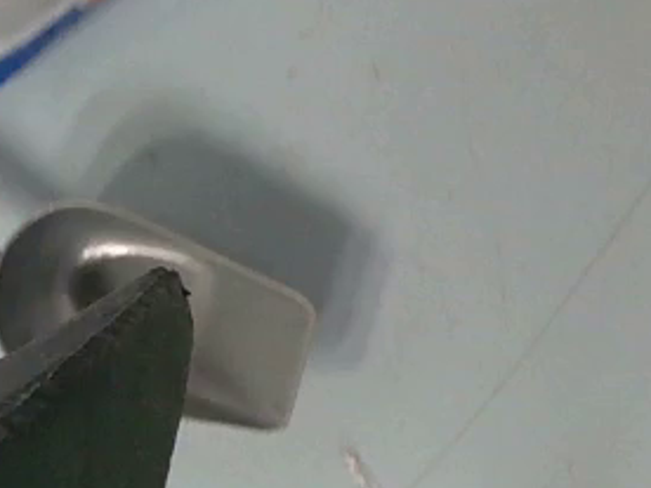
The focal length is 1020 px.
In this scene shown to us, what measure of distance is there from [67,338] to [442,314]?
1.017 feet

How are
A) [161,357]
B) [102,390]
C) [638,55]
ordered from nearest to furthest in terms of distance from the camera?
[102,390] < [161,357] < [638,55]

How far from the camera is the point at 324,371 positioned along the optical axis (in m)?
0.435

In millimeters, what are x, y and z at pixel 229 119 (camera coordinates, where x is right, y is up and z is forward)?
(-41, 55, 449)

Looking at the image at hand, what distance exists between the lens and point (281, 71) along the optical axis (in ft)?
1.447

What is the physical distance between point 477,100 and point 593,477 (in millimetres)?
157

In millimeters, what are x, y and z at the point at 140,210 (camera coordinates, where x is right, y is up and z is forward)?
(-81, 15, 464)

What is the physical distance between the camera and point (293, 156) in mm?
439

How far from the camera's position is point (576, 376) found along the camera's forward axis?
0.399 meters

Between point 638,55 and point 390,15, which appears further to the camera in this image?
point 390,15

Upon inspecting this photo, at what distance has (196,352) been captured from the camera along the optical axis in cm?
44.7

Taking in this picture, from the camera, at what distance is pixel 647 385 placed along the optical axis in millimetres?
390

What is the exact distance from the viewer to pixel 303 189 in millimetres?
438

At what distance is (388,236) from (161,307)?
0.291 metres

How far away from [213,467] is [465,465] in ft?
0.364

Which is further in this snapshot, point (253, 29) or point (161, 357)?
point (253, 29)

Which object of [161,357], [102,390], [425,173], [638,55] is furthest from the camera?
[425,173]

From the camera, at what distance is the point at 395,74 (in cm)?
42.4

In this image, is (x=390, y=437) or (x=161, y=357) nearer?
(x=161, y=357)

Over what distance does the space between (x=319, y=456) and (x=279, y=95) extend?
15.4 cm

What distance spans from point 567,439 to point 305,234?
137 millimetres

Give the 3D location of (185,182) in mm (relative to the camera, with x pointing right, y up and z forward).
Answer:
(-61, 28, 457)

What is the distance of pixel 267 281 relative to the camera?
410 mm
